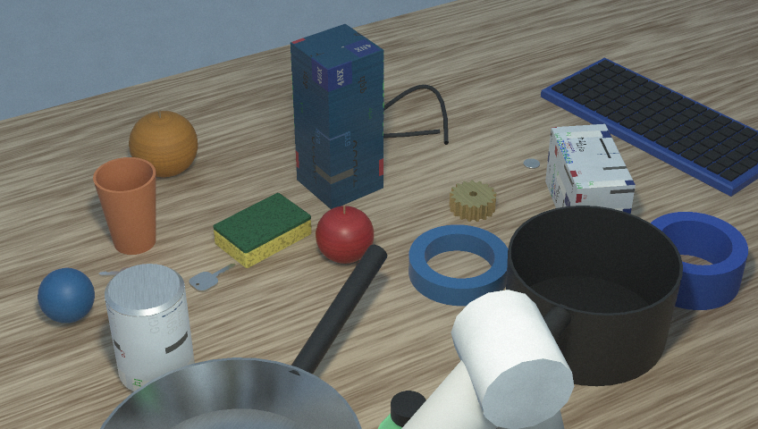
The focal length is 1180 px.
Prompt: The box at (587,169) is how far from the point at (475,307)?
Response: Around 0.58 m.

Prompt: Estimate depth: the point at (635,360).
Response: Around 1.14 m.

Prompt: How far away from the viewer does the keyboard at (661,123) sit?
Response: Around 1.50 m.

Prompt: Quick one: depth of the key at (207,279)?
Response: Around 1.28 m.

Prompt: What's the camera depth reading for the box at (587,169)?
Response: Around 1.31 m.

